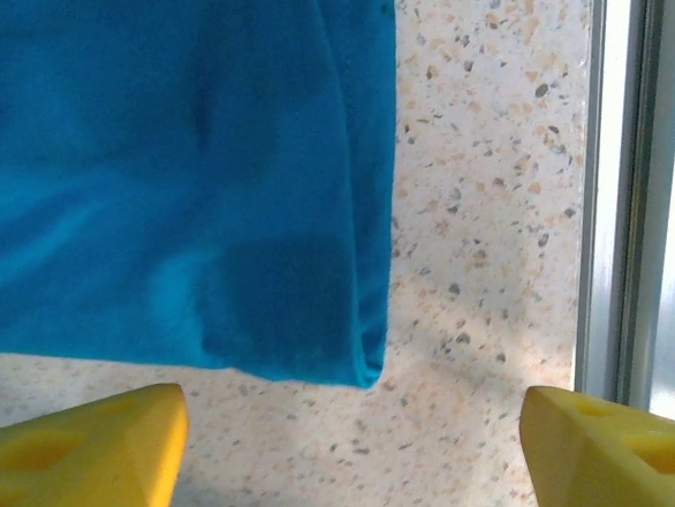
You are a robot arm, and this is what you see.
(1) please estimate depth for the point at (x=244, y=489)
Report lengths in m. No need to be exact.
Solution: 0.18 meters.
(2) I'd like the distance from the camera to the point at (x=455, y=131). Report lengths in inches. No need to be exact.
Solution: 5 inches or so.
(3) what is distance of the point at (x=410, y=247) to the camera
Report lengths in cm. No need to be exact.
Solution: Close to 13 centimeters.
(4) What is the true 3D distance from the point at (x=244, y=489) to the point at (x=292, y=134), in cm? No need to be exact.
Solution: Straight line: 14 centimeters.
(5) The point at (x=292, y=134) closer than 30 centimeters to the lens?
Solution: yes
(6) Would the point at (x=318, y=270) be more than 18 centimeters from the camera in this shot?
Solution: no
